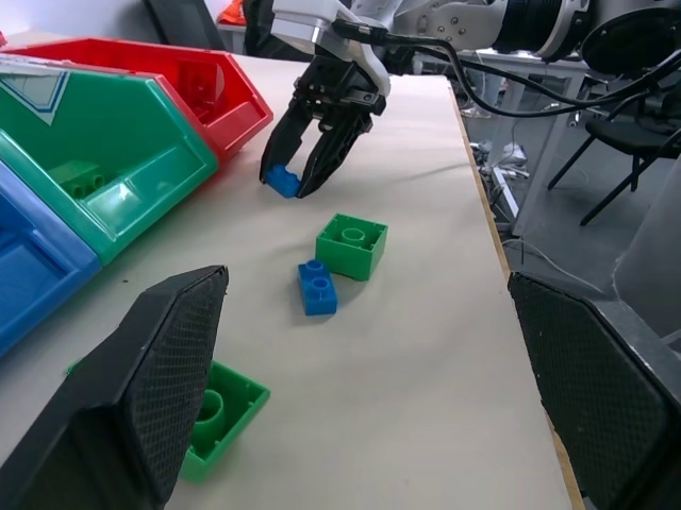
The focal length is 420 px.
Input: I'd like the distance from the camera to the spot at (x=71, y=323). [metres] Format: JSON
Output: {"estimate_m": 0.193}
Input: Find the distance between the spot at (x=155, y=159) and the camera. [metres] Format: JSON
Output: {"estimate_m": 0.245}
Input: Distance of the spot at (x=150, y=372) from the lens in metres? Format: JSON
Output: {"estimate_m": 0.062}
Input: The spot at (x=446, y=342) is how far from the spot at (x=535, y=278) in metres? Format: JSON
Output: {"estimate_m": 0.116}
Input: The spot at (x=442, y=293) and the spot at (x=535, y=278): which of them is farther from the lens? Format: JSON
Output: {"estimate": "spot at (x=442, y=293)"}
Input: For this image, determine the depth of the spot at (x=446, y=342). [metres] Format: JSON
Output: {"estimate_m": 0.202}
